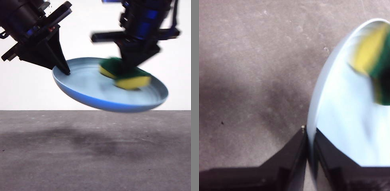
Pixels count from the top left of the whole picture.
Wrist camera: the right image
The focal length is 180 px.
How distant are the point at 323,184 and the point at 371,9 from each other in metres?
0.490

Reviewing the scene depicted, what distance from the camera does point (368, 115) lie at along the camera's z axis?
0.593ft

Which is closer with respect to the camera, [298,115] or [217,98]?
[217,98]

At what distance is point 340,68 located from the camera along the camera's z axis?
15.5 cm

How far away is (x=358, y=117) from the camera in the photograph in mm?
171

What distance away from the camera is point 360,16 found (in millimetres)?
429

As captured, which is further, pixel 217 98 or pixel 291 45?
pixel 291 45

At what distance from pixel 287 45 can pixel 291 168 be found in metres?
0.285

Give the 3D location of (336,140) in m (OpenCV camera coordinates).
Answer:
(0.036, 0.038, 0.151)

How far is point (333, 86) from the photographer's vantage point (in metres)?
0.150

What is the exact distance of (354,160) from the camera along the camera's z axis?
0.163 metres

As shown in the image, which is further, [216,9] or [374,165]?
[216,9]

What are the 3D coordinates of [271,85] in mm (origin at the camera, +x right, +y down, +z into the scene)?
(-37, -16, 291)

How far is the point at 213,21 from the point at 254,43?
0.071 m

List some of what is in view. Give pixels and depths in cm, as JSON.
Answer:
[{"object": "plate", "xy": [358, 131], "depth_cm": 17.0}]

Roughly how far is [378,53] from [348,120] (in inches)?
3.03

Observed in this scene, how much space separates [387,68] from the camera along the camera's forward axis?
185 mm

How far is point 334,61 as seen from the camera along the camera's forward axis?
0.422 ft
